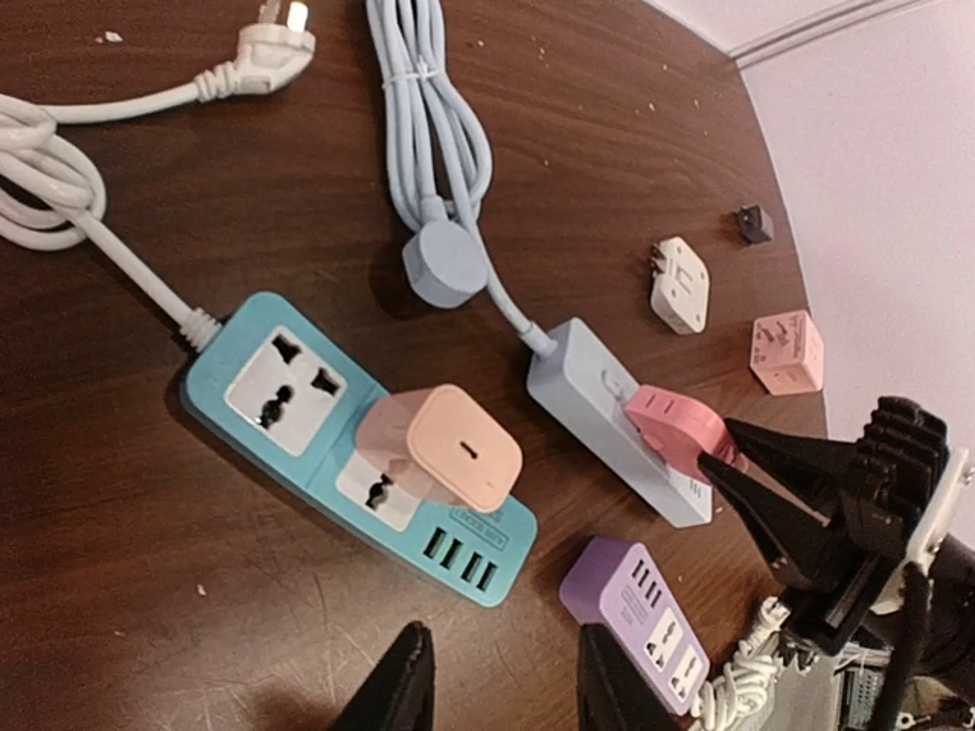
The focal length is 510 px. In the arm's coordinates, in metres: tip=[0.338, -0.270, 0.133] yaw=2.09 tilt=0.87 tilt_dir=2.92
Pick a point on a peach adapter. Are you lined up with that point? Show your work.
Peach adapter: pixel (431, 440)
Where the gripper would land, going straight down: (309, 552)
Offset right in the image ~ 0.015 m
Offset up in the image ~ 0.044 m
Image right, in the arm's axes = (cos(yaw), sin(yaw)) = (cos(2.09), sin(2.09)) = (-0.496, 0.868)
Image up, in the arm's axes = (-sin(yaw), cos(yaw)) = (-0.868, -0.496)
Move = offset right * image right + offset up * image up = 0.015 * (-0.496, 0.868) + 0.044 * (-0.868, -0.496) = (-0.046, -0.009) m
New position = tip + move = (0.338, -0.270) + (-0.046, -0.009) = (0.292, -0.279) m
Distance to move = sqrt((-0.046)**2 + (-0.009)**2) = 0.047 m
Lined up (within 0.02 m)? 0.047 >= 0.02, so no
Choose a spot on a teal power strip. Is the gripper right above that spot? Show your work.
Teal power strip: pixel (271, 384)
Where the gripper would land, going straight down: (309, 552)
Offset right in the image ~ -0.026 m
Offset up in the image ~ 0.062 m
Image right, in the arm's axes = (cos(yaw), sin(yaw)) = (cos(2.09), sin(2.09)) = (-0.496, 0.868)
Image up, in the arm's axes = (-sin(yaw), cos(yaw)) = (-0.868, -0.496)
Move = offset right * image right + offset up * image up = -0.026 * (-0.496, 0.868) + 0.062 * (-0.868, -0.496) = (-0.041, -0.053) m
New position = tip + move = (0.338, -0.270) + (-0.041, -0.053) = (0.297, -0.323) m
Distance to move = sqrt((-0.041)**2 + (-0.053)**2) = 0.067 m
Lined up (within 0.02 m)? 0.067 >= 0.02, so no
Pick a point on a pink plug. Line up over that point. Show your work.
Pink plug: pixel (678, 427)
Where the gripper would land, going straight down: (309, 552)
Offset right in the image ~ 0.141 m
Offset up in the image ~ 0.055 m
Image right, in the arm's axes = (cos(yaw), sin(yaw)) = (cos(2.09), sin(2.09)) = (-0.496, 0.868)
Image up, in the arm's axes = (-sin(yaw), cos(yaw)) = (-0.868, -0.496)
Move = offset right * image right + offset up * image up = 0.141 * (-0.496, 0.868) + 0.055 * (-0.868, -0.496) = (-0.118, 0.095) m
New position = tip + move = (0.338, -0.270) + (-0.118, 0.095) = (0.220, -0.175) m
Distance to move = sqrt((-0.118)**2 + 0.095**2) = 0.151 m
Lined up before the move (within 0.02 m)? 0.151 >= 0.02, so no
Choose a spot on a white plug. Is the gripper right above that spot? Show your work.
White plug: pixel (681, 280)
Where the gripper would land, going straight down: (309, 552)
Offset right in the image ~ 0.253 m
Offset up in the image ~ 0.173 m
Image right, in the arm's axes = (cos(yaw), sin(yaw)) = (cos(2.09), sin(2.09)) = (-0.496, 0.868)
Image up, in the arm's axes = (-sin(yaw), cos(yaw)) = (-0.868, -0.496)
Move = offset right * image right + offset up * image up = 0.253 * (-0.496, 0.868) + 0.173 * (-0.868, -0.496) = (-0.276, 0.134) m
New position = tip + move = (0.338, -0.270) + (-0.276, 0.134) = (0.062, -0.136) m
Distance to move = sqrt((-0.276)**2 + 0.134**2) = 0.307 m
Lined up (within 0.02 m)? 0.307 >= 0.02, so no
